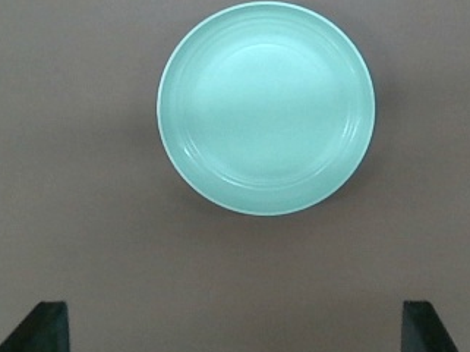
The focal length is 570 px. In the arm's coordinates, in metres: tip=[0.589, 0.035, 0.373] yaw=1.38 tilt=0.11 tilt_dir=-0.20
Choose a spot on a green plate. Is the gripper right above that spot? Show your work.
Green plate: at (265, 99)
Where the gripper would land: (261, 87)
Error right in the image: about 0.003 m
Error up in the image: about -0.011 m
Image right, in the arm's axes = (cos(yaw), sin(yaw)) = (cos(1.38), sin(1.38)) = (0.190, 0.982)
Image up, in the arm's axes = (-sin(yaw), cos(yaw)) = (-0.982, 0.190)
Move = error right * image right + error up * image up = 0.003 * (0.190, 0.982) + (-0.011) * (-0.982, 0.190) = (0.011, 0.001) m
Goal = tip + move = (0.589, 0.035) + (0.011, 0.001) = (0.600, 0.036) m
Length of the move = sqrt(0.011^2 + 0.001^2) = 0.011 m
Lined up (within 0.02 m)? 0.011 < 0.02, so yes
